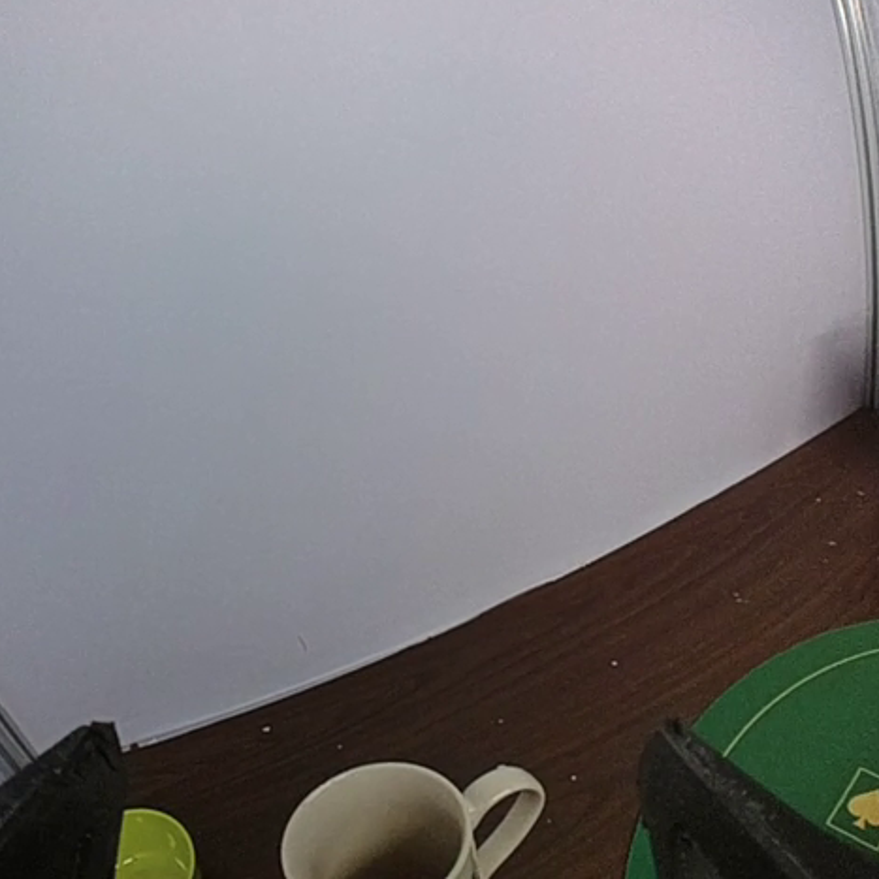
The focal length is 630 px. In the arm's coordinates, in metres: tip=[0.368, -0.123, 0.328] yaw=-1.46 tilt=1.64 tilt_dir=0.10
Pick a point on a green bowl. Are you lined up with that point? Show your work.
Green bowl: pixel (155, 842)
Spot straight below the gripper: below the image
Offset right in the image: about -0.239 m
Offset up in the image: about 0.184 m
Image right, in the arm's axes = (cos(yaw), sin(yaw)) = (cos(-1.46), sin(-1.46)) = (0.111, -0.994)
Image up, in the arm's axes = (-sin(yaw), cos(yaw)) = (0.994, 0.111)
Move = offset right * image right + offset up * image up = -0.239 * (0.111, -0.994) + 0.184 * (0.994, 0.111) = (0.156, 0.258) m
Goal = tip + move = (0.368, -0.123) + (0.156, 0.258) = (0.524, 0.135) m
Distance to move = sqrt(0.156^2 + 0.258^2) = 0.301 m
Lined up (within 0.02 m)? 0.301 >= 0.02, so no
